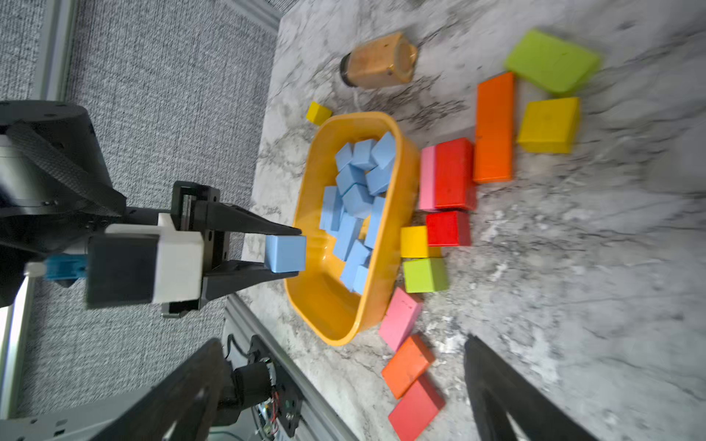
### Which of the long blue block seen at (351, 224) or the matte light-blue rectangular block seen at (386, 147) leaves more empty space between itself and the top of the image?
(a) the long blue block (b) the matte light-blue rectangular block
a

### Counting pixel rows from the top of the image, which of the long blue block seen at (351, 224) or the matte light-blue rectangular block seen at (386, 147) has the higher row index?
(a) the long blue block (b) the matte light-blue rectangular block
a

